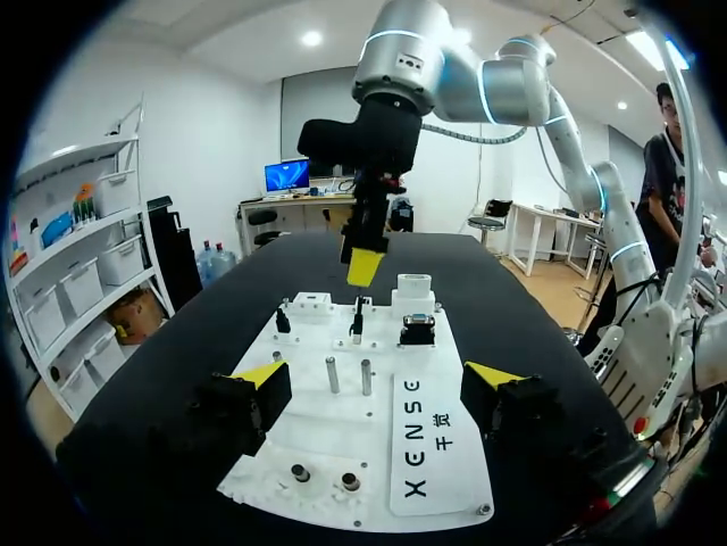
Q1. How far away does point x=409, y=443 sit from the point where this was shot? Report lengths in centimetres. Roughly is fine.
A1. 15 cm

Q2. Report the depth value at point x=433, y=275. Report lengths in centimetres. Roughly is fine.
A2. 48 cm

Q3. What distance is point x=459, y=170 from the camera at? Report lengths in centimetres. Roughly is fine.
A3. 281 cm

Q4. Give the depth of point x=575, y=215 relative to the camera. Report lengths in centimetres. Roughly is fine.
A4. 202 cm

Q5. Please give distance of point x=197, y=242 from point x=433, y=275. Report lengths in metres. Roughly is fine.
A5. 2.32 m

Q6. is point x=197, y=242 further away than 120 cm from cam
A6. yes

